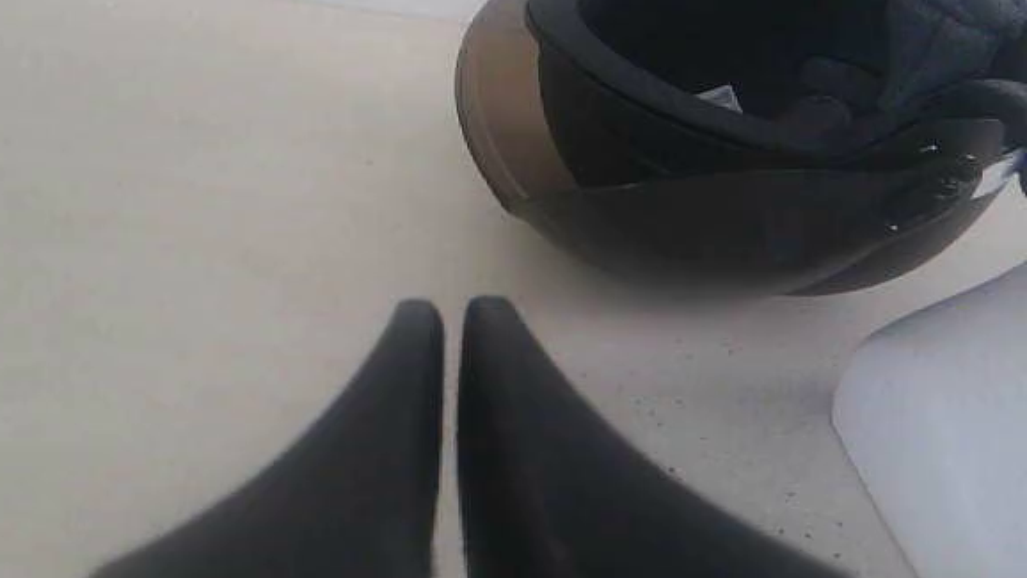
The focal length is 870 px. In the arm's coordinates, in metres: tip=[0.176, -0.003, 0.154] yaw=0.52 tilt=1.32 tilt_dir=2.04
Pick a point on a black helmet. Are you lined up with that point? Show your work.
Black helmet: at (743, 175)
Where the gripper would land, going straight down: below the picture
Error right in the picture ≈ 0.112 m
Error up in the picture ≈ 0.169 m
Picture right, in the arm's axes = (cos(yaw), sin(yaw)) = (cos(0.52), sin(0.52)) = (0.868, 0.497)
Picture up, in the arm's axes = (-sin(yaw), cos(yaw)) = (-0.497, 0.868)
Move = error right × picture right + error up × picture up = 0.112 × (0.868, 0.497) + 0.169 × (-0.497, 0.868) = (0.013, 0.202) m
Goal = tip + move = (0.176, -0.003) + (0.013, 0.202) = (0.189, 0.199) m
Distance to move = √(0.013² + 0.202²) = 0.202 m
Lined up (within 0.02 m)? 0.202 ≥ 0.02, so no
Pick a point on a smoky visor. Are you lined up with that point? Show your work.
Smoky visor: at (514, 111)
Where the gripper would land, going straight down: below the picture
Error right in the picture ≈ 0.040 m
Error up in the picture ≈ 0.233 m
Picture right, in the arm's axes = (cos(yaw), sin(yaw)) = (cos(0.52), sin(0.52)) = (0.868, 0.497)
Picture up, in the arm's axes = (-sin(yaw), cos(yaw)) = (-0.497, 0.868)
Move = error right × picture right + error up × picture up = 0.040 × (0.868, 0.497) + 0.233 × (-0.497, 0.868) = (-0.081, 0.222) m
Goal = tip + move = (0.176, -0.003) + (-0.081, 0.222) = (0.095, 0.219) m
Distance to move = √((-0.081)² + 0.222²) = 0.236 m
Lined up (within 0.02 m)? 0.236 ≥ 0.02, so no
